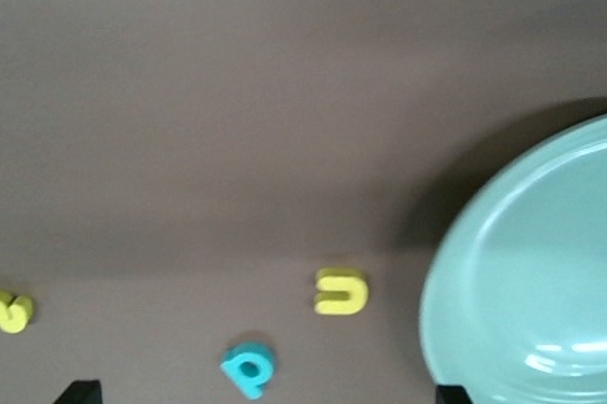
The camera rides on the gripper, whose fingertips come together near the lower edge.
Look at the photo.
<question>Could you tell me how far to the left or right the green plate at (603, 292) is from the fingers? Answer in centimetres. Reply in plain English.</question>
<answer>Approximately 15.7 centimetres right.</answer>
